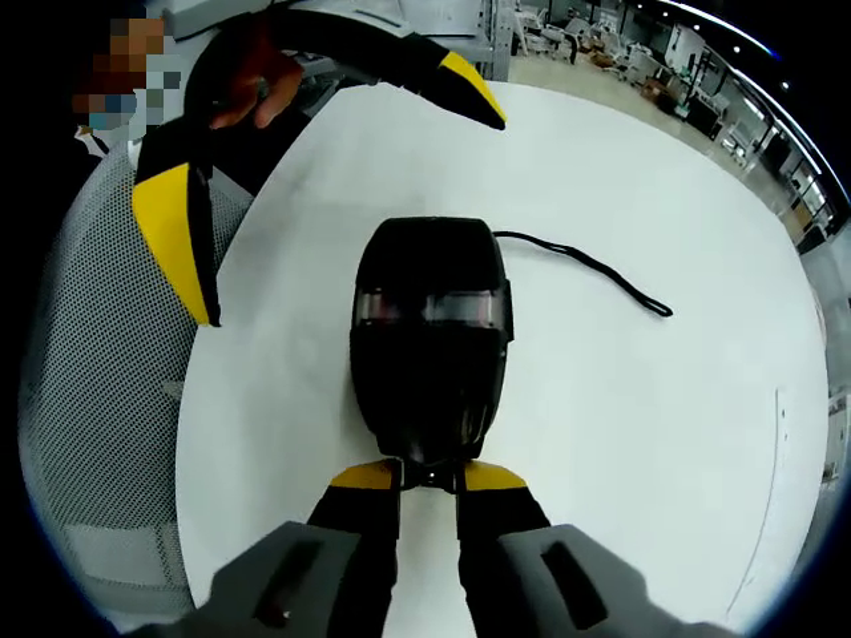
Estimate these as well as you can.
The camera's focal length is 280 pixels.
[request] Would the case go between two walls 2.2 cm apart?
[reply] nope
